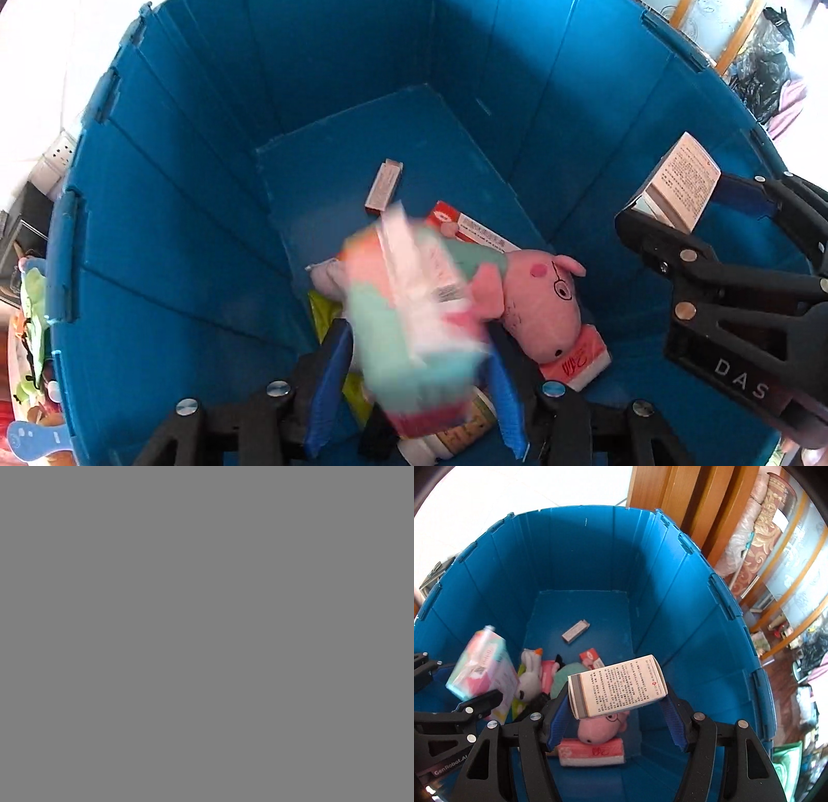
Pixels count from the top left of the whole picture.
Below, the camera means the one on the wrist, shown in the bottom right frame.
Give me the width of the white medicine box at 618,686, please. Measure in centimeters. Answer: It's about 3.0 centimeters across.
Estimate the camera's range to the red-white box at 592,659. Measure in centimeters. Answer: Estimated at 37.4 centimeters.
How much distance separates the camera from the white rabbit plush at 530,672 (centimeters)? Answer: 30.0 centimeters or so.
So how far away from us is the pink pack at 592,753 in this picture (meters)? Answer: Close to 0.220 meters.
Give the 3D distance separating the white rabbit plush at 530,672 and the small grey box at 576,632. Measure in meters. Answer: Straight line: 0.166 meters.
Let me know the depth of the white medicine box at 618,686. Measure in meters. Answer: It's 0.095 meters away.
